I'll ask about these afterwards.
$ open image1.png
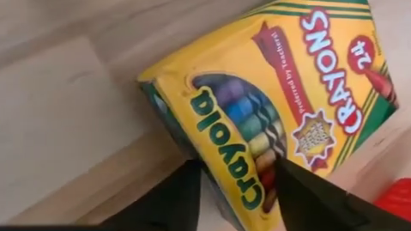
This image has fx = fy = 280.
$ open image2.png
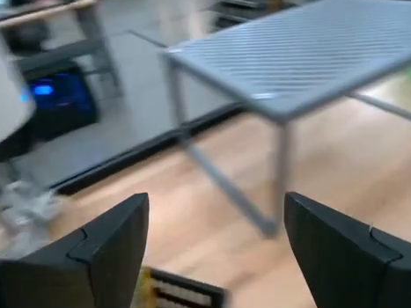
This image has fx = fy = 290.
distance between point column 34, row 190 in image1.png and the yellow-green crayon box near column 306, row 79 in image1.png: 3.7 inches
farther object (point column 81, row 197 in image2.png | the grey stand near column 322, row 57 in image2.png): point column 81, row 197 in image2.png
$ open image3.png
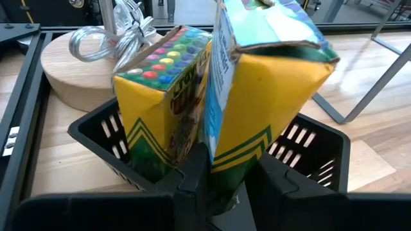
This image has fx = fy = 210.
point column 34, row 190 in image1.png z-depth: 3.3 inches
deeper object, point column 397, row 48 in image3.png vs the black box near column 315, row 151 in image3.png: point column 397, row 48 in image3.png
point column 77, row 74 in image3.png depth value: 7.7 inches
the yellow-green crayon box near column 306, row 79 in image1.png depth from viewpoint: 3.8 inches
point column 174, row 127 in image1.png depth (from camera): 3.4 inches
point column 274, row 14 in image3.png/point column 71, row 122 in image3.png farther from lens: point column 71, row 122 in image3.png
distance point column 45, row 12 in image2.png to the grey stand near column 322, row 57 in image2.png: 111.6 inches
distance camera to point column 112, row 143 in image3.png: 6.2 inches
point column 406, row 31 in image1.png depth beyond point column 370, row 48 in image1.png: 1.4 inches
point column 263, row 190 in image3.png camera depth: 3.0 inches
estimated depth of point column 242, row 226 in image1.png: 3.6 inches
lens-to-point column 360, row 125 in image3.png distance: 9.9 inches
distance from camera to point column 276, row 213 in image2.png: 11.9 inches
